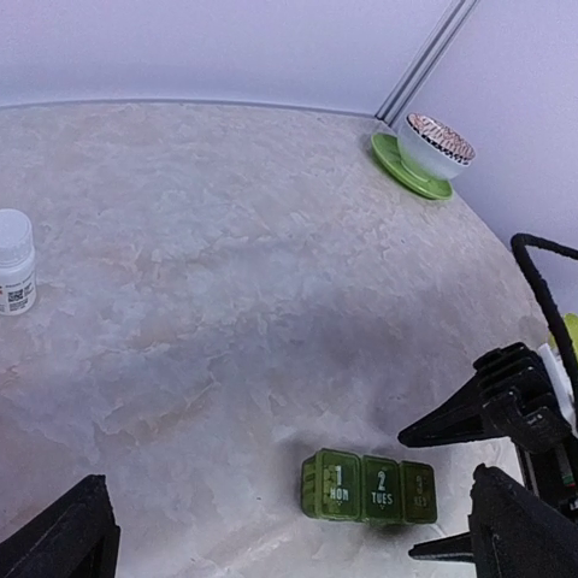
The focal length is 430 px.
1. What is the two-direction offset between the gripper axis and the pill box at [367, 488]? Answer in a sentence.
To center the pill box at [367, 488] on the tool axis, the gripper moves 4.5 centimeters right and 11.2 centimeters down.
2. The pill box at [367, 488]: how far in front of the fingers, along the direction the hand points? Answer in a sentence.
Along the tool axis, the pill box at [367, 488] sits beyond the tool tip by 8.7 centimeters.
